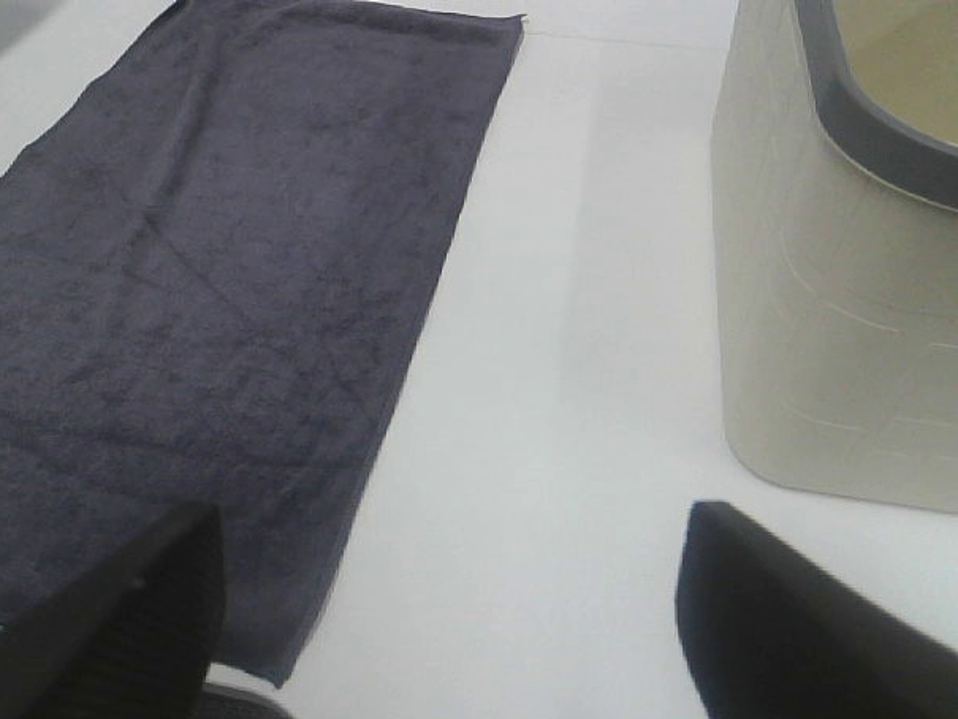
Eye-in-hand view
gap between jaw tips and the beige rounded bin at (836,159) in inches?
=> 8.6 inches.
